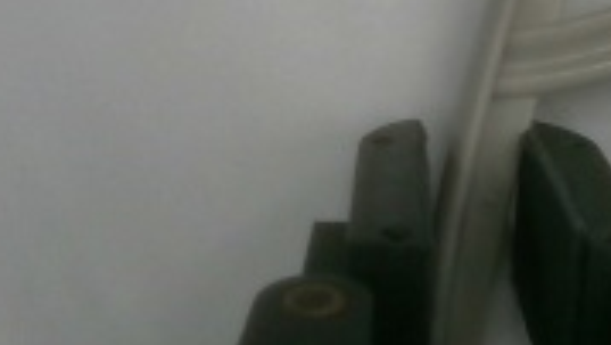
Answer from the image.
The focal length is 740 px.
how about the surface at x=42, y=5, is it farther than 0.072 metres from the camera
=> Yes
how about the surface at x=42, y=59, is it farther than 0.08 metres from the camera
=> Yes
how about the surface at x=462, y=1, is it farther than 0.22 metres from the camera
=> No
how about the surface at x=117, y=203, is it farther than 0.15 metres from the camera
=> No
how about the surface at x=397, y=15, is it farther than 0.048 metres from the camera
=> Yes
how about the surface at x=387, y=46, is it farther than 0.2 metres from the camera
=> No
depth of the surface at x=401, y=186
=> It's 0.079 metres away.
